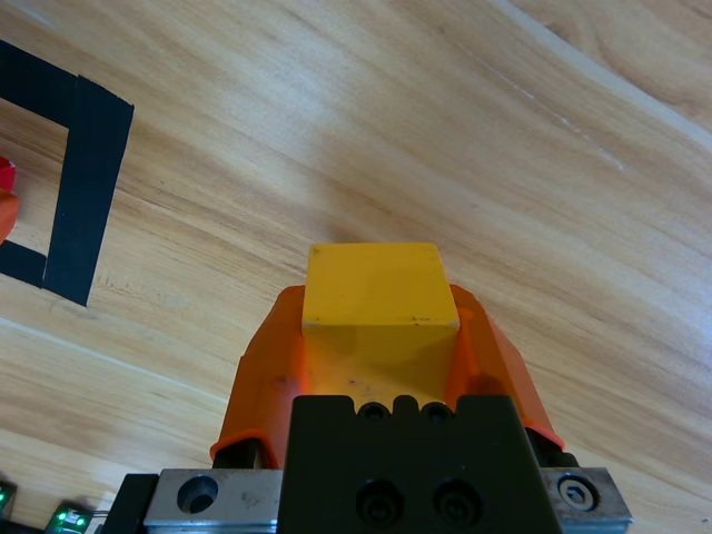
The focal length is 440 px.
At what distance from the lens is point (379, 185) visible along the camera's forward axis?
0.549ft

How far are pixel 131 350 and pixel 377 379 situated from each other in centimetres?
14.8

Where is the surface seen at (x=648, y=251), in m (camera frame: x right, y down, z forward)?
(0.122, -0.010, 0.180)

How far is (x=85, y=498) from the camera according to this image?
294mm

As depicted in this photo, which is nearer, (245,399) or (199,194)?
(245,399)

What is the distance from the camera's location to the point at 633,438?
0.24m

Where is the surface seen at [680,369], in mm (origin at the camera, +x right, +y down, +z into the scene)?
(162, 47, 216)

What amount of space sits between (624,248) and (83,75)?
8.48 inches

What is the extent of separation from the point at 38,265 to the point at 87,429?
0.376ft

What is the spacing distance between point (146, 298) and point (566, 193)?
0.610 feet

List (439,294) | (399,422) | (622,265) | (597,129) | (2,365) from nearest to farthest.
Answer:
(399,422), (439,294), (597,129), (622,265), (2,365)

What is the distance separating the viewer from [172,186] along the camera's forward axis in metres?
0.17

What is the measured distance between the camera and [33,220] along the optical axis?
0.590ft

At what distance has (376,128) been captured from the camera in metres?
0.16

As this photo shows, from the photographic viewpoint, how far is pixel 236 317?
20.5cm

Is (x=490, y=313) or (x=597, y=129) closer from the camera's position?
(x=597, y=129)

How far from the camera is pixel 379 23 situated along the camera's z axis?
13.8 centimetres

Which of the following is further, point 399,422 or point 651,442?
point 651,442

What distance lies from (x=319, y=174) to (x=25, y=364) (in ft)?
0.62

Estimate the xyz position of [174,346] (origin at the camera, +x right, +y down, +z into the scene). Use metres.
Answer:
(-0.090, 0.035, 0.216)

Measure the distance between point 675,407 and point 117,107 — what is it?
298 mm

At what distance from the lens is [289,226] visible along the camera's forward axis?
17.8 cm

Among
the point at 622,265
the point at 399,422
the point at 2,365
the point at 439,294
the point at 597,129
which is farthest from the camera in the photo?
the point at 2,365
